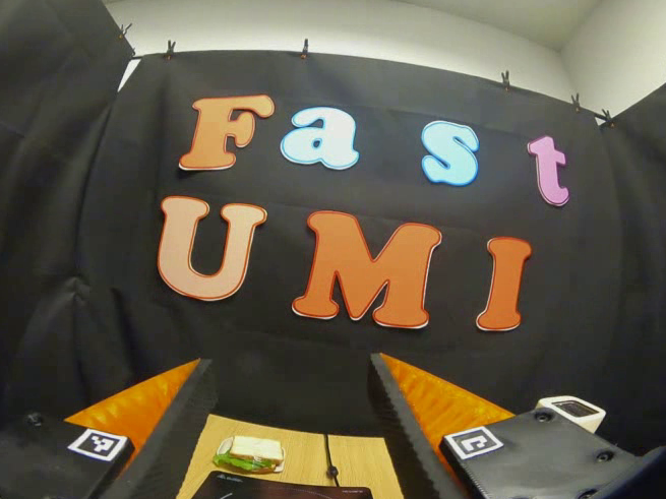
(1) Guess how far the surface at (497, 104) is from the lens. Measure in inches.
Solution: around 34.3 in
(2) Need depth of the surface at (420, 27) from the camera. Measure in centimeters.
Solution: around 162.4 cm
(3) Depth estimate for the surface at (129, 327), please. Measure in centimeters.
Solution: around 78.0 cm
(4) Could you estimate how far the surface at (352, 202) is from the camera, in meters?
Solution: around 0.814 m
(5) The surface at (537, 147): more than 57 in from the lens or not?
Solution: no
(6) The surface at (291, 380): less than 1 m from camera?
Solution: yes
